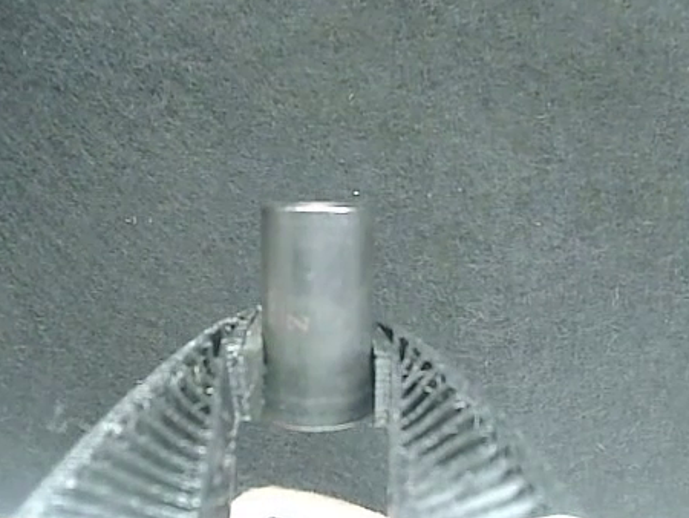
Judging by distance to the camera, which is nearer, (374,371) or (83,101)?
(374,371)

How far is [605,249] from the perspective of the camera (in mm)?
211

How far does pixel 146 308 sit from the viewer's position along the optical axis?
219 millimetres

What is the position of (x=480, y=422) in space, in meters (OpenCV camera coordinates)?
(0.020, 0.024, 0.100)

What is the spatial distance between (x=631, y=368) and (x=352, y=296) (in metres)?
0.140

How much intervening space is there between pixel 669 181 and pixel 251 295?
132 millimetres

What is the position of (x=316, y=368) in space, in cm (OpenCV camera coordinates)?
(-0.5, 1.8, 11.3)

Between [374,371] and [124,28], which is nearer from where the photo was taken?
[374,371]

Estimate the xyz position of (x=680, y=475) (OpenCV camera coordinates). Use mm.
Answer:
(108, 70, 224)

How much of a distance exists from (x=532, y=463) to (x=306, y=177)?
134 millimetres

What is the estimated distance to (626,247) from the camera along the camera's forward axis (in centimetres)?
21.1

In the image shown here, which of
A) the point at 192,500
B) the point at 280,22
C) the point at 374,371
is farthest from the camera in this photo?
the point at 280,22

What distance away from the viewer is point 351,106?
206mm

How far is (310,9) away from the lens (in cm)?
20.1

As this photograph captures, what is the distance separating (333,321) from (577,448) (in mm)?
143

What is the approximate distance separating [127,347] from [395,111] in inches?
4.42

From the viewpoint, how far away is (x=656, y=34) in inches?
7.86

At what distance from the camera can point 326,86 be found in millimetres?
205

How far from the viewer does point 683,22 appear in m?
0.199

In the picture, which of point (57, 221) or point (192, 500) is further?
point (57, 221)

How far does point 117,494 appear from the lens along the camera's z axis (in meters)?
0.085

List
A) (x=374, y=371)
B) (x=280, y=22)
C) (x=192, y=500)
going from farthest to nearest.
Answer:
(x=280, y=22), (x=374, y=371), (x=192, y=500)

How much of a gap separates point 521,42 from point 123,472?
0.165 metres
